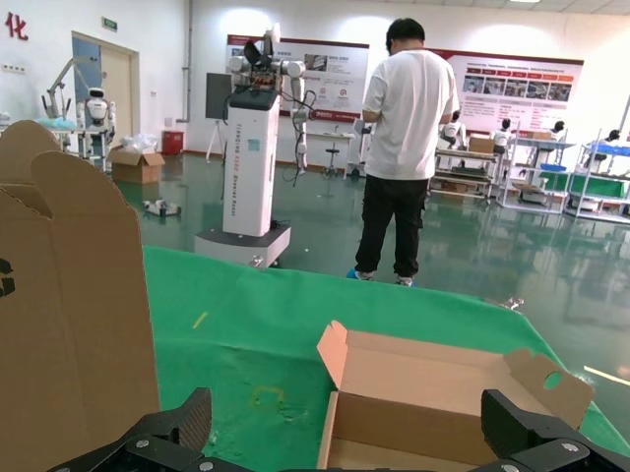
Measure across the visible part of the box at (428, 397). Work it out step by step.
Physical size ≈ 27.8 cm
Opposite edges: (331, 394), (590, 403)
Apparent size = √((590 − 331)² + (403 − 394)²) = 259 px
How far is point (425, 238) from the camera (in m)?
3.79
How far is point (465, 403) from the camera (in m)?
0.46
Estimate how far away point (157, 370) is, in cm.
46.8
